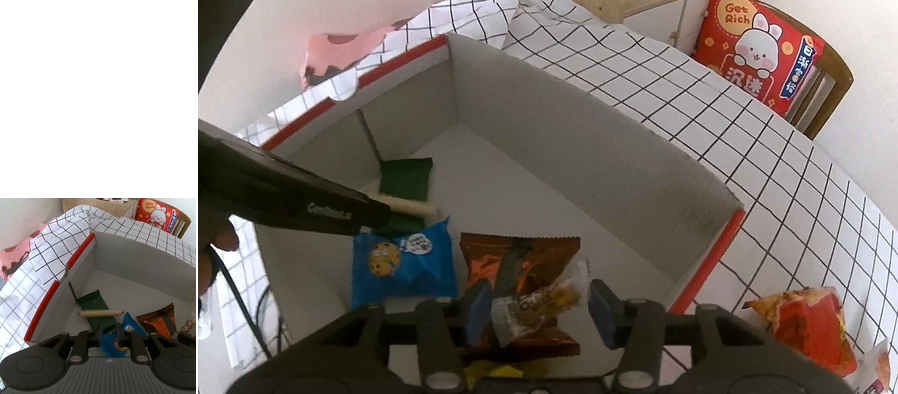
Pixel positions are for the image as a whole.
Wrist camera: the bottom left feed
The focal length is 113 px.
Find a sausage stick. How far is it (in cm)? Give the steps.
Pixel: (100, 313)
Edges: (78, 314), (124, 312)
Apparent span = √((124 − 78)² + (314 − 312)²) = 46 px
True span ≈ 9.2 cm
Distance from the camera = focal length × true span / apparent span = 113 × 9.2 / 46 = 22.6 cm
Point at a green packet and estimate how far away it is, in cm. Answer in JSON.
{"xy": [95, 306], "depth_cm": 22.2}
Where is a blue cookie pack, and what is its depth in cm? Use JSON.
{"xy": [128, 326], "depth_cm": 18.9}
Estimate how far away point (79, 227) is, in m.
0.314
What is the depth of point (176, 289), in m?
0.231
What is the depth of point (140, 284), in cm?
26.2
